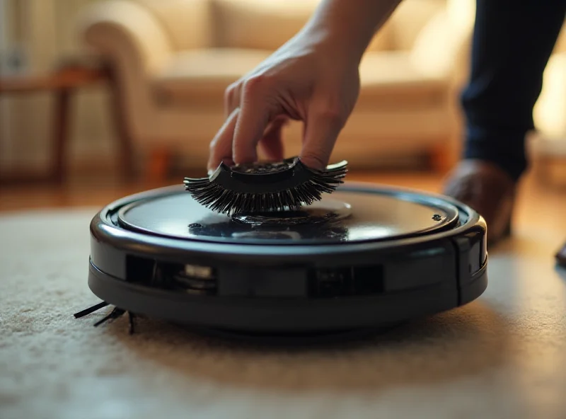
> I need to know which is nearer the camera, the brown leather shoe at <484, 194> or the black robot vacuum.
the black robot vacuum
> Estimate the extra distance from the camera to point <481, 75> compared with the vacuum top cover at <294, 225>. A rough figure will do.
426 millimetres
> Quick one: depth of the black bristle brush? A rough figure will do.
887 millimetres
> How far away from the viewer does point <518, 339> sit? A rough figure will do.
844 millimetres
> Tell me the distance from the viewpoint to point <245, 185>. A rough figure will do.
888 millimetres
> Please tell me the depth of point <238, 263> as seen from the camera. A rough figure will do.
776 millimetres
